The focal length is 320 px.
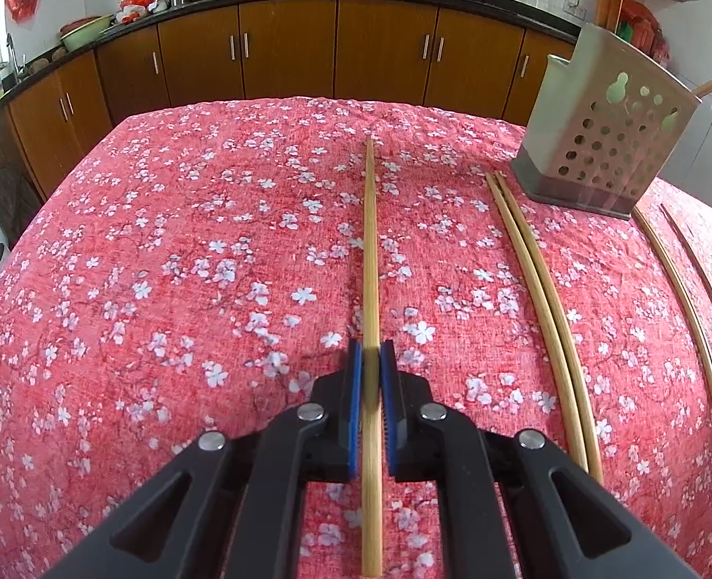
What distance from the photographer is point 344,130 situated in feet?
0.802

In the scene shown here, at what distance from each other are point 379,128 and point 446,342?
7.84 inches

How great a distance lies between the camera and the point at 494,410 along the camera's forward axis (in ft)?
0.386

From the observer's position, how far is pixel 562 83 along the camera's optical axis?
0.144 m

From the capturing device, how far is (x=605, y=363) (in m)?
0.130

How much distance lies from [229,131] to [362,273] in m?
0.195

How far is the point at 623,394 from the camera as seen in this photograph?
118 mm

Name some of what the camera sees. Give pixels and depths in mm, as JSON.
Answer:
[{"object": "utensil holder", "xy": [604, 143], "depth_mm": 157}]

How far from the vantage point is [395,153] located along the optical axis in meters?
0.227

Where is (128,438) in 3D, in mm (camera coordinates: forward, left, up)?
(99, 97, -64)

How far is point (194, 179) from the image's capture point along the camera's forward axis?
200 millimetres

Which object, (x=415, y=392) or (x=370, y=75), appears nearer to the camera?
(x=415, y=392)

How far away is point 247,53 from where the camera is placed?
941mm

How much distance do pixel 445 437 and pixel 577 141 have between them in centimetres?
21.2

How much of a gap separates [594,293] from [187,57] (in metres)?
1.473

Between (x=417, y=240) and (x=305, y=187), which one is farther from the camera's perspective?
(x=305, y=187)

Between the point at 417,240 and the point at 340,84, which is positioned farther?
the point at 340,84

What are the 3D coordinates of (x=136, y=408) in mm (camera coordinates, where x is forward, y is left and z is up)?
(107, 95, -53)
